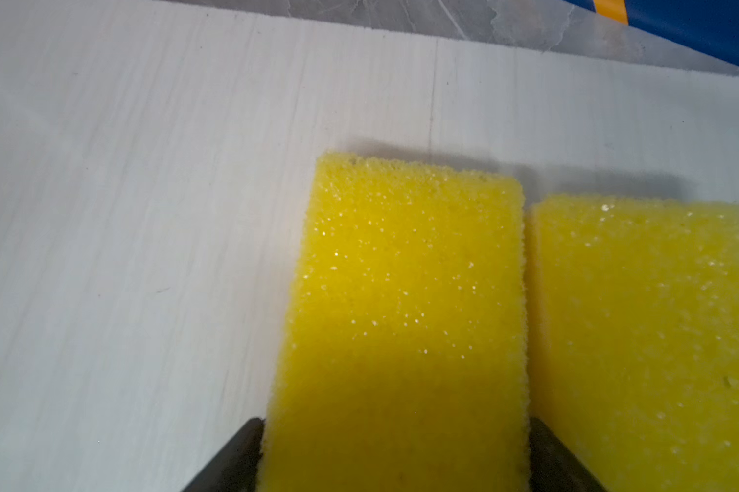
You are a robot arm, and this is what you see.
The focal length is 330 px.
The approach-axis offset between the TCP and the yellow sponge at (408, 294) is 1.0 cm.
Compared with the fingertips, the yellow sponge at (408, 294) sits off to the side by 0.4 cm right.
In the gripper's frame, the yellow sponge at (408, 294) sits relative to its pointing line, up or down, at 3.9 cm up.
